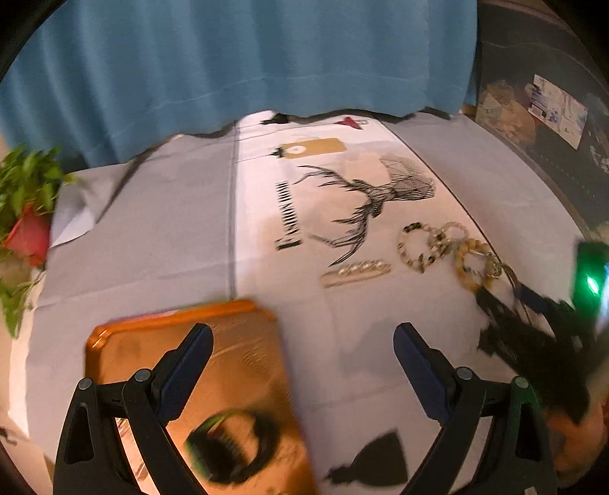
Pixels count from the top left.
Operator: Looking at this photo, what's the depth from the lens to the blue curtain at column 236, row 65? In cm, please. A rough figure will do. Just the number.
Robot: 35
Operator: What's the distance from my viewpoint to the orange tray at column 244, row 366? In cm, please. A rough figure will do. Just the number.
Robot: 19
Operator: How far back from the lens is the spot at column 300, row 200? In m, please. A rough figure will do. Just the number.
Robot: 0.31
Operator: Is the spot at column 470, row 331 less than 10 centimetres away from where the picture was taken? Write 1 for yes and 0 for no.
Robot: 0
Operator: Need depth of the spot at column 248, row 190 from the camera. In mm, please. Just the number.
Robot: 329
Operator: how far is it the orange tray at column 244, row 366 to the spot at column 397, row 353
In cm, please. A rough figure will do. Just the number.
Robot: 14
